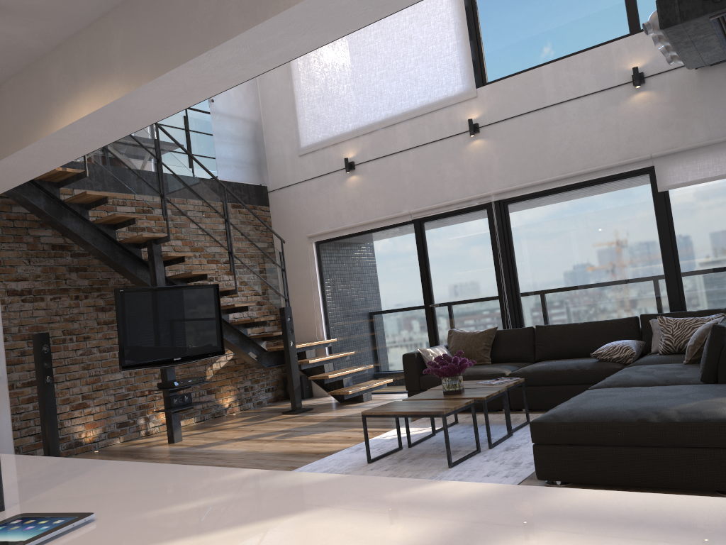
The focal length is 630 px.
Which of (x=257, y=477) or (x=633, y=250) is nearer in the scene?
(x=257, y=477)

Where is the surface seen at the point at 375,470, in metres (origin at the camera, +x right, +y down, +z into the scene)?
(0.08, 1.21, 4.05)

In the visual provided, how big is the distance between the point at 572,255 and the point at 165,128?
4951 mm

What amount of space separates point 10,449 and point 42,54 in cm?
377

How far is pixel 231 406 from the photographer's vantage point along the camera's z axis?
775 cm

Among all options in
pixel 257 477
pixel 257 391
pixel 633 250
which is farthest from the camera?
pixel 257 391

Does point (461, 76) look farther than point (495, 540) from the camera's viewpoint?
Yes

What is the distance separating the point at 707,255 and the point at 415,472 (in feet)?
11.9

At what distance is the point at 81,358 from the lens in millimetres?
6285

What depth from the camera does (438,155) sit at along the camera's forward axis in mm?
7187

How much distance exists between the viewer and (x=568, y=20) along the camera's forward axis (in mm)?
6345

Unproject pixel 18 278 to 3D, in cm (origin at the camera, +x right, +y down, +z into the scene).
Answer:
(-323, -3, 589)

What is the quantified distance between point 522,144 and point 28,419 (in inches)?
218

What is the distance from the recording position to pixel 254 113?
8673 mm

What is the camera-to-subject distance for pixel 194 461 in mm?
5086

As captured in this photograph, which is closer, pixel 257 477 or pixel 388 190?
pixel 257 477

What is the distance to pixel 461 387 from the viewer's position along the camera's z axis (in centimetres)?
455

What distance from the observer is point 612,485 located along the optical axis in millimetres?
3165

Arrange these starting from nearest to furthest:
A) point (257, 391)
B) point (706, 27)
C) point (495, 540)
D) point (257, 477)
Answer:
1. point (495, 540)
2. point (257, 477)
3. point (706, 27)
4. point (257, 391)

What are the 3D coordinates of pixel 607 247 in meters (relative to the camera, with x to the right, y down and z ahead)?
(2.41, -0.34, 6.21)

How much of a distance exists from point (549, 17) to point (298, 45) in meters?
4.60

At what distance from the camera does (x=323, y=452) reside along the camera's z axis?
15.8ft

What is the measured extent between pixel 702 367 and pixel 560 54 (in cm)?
388
